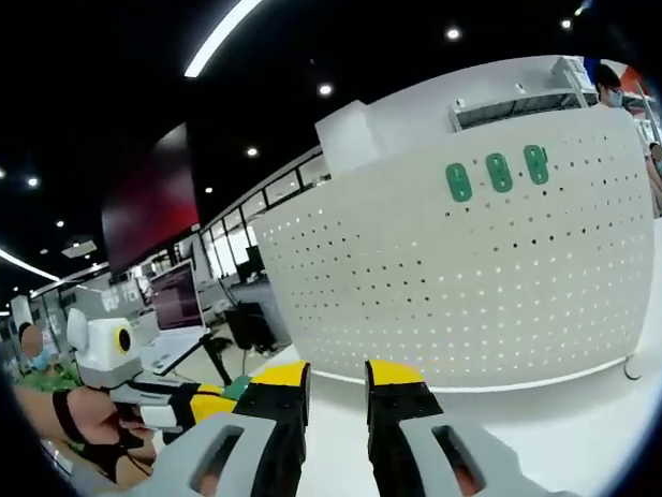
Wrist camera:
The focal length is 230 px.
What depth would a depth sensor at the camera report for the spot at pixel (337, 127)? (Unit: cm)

264.7 cm.

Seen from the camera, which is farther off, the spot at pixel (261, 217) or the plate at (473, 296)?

The spot at pixel (261, 217).

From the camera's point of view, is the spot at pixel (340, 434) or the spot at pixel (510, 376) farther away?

The spot at pixel (340, 434).

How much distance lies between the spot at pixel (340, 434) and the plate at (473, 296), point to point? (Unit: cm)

28.6 cm.

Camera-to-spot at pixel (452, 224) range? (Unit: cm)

24.1 cm.

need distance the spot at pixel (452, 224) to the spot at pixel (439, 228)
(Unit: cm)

1.7 cm.

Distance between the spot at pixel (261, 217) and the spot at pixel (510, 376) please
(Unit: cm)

52.7 cm.

